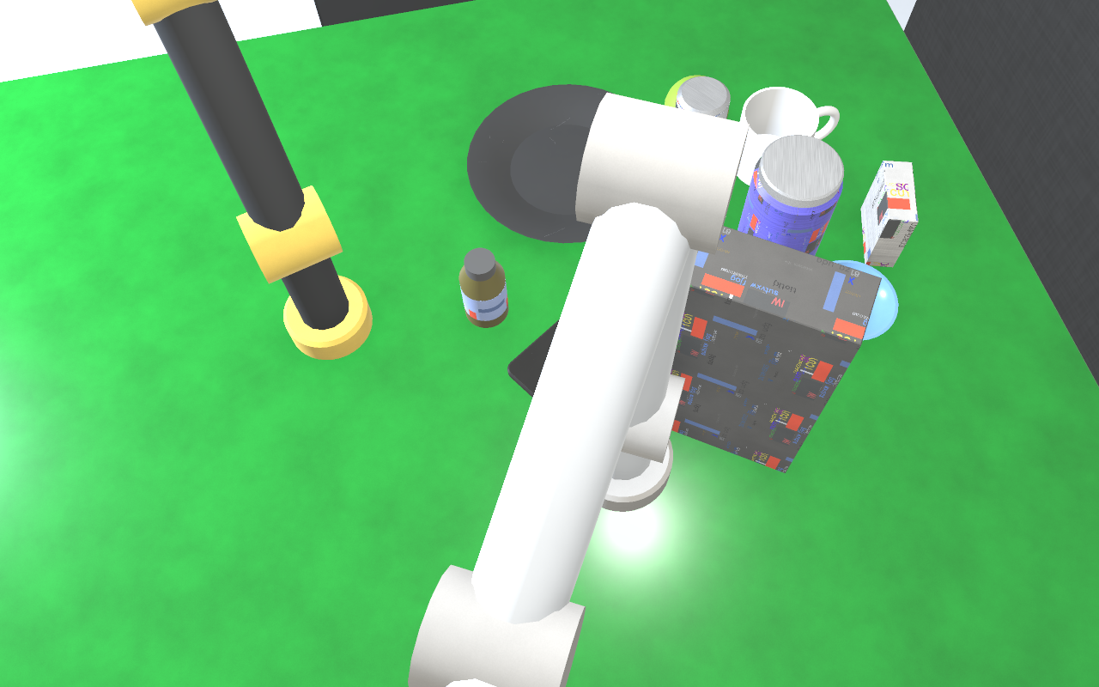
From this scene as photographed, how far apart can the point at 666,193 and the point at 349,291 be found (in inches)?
21.20

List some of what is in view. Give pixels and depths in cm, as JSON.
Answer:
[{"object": "jar", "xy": [793, 192], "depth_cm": 87.4}]

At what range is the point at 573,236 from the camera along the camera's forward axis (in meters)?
1.00

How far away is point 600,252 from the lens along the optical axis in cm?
49.4

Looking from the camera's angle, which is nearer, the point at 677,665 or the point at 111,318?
the point at 677,665

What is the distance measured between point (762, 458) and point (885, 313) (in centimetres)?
21.1

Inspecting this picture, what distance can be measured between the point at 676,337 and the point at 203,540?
501 mm

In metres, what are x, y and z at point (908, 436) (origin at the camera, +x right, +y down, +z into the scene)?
(0.346, 0.090, 0.903)

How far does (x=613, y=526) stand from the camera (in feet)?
2.85

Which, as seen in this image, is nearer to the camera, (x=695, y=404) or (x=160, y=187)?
(x=695, y=404)

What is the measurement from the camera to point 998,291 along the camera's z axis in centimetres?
97.6

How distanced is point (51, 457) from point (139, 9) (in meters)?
0.48

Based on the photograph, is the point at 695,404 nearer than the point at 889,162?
Yes

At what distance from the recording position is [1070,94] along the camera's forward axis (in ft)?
3.60

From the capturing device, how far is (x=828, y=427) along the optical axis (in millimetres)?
909

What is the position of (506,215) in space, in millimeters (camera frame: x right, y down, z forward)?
(-46, -138, 1014)

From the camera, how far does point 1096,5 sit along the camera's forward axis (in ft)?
3.37

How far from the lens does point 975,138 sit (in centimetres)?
130.4
